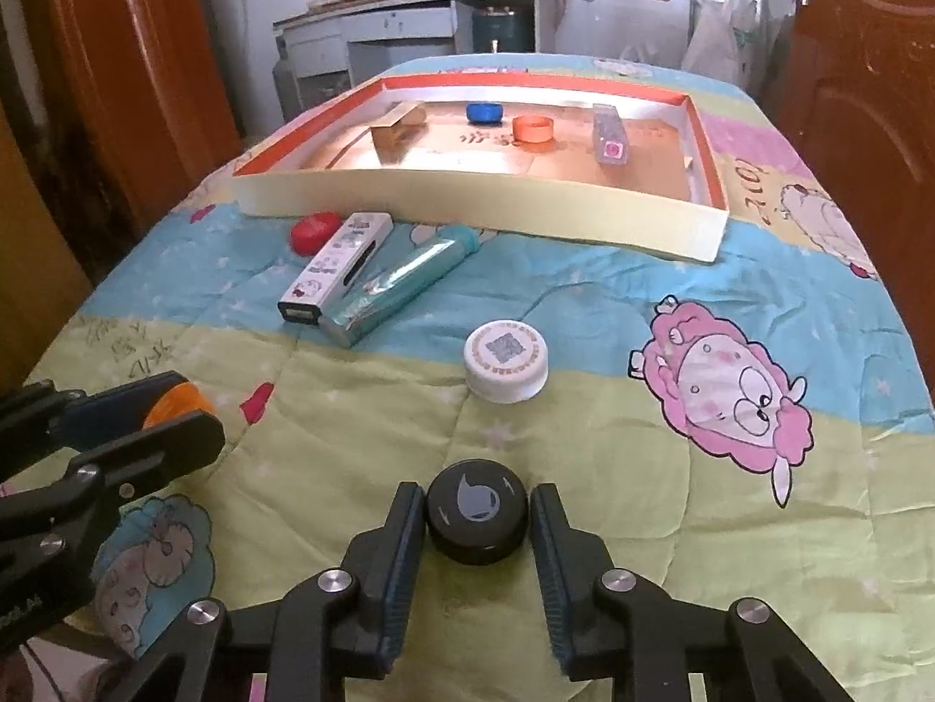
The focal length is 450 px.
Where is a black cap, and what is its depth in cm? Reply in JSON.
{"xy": [475, 503], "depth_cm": 11.9}
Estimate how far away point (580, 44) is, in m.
1.565
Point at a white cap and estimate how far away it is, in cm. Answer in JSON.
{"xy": [507, 357], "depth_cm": 15.1}
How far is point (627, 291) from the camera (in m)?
0.186
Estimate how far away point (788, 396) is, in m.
0.147
